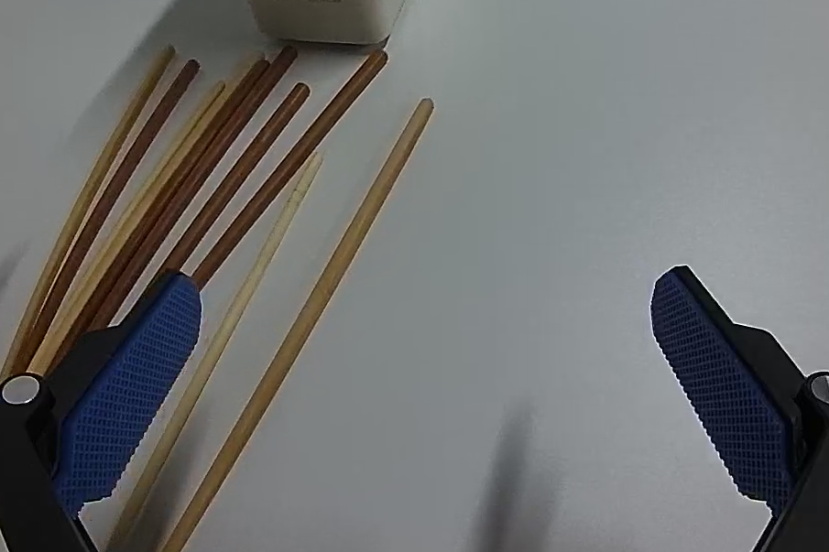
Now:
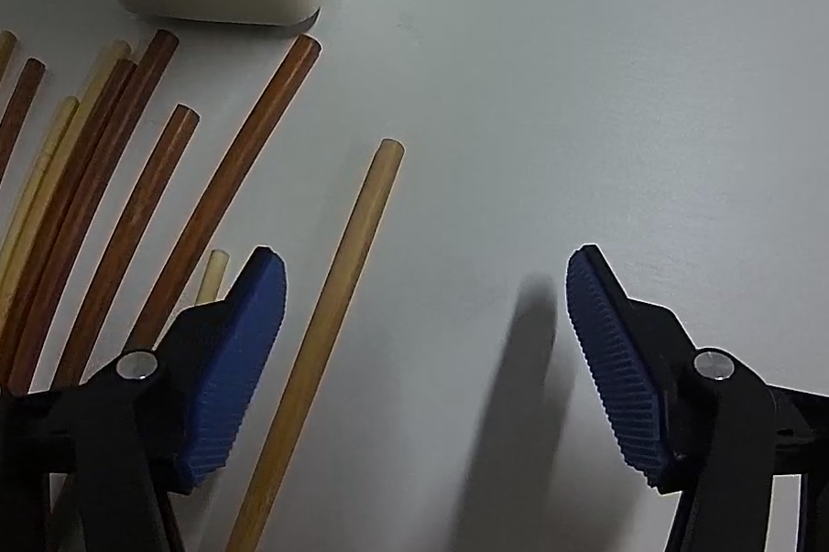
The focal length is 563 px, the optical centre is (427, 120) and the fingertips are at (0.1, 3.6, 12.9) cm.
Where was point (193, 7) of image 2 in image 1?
[309, 31]
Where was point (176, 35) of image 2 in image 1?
[296, 48]
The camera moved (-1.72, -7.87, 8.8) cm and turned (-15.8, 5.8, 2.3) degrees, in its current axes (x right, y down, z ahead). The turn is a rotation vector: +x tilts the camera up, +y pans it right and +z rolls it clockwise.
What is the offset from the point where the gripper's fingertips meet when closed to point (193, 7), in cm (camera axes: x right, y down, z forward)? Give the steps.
Same point in image 1: (309, 31)
Lens distortion: large, but it mostly cancels out here
Without the rotation = (309, 31) rotated by (15.8, -5.8, -2.3) degrees = (227, -138)
Parallax in y = -138 - 7 = -145 px
Pixels from centre = -138 - 120 = -258 px
Depth = (focal length * move down - pixels from centre * move ahead) / parallax = (563 * (-7.87) - (-258) * 8.8) / (-145) = (-4430.81 - (-2270.4)) / (-145) = -2160.41 / (-145) = 14.9 cm
Right of the camera ~ -6.7 cm
Down from the camera ~ -3.2 cm
Offset = (right, down, depth) - fingertips = (-6.7, -3.2, 14.9) - (0.1, 3.6, 12.9) = (-6.8, -6.8, 2.0) cm
Would closing now pinch that exact spot? no
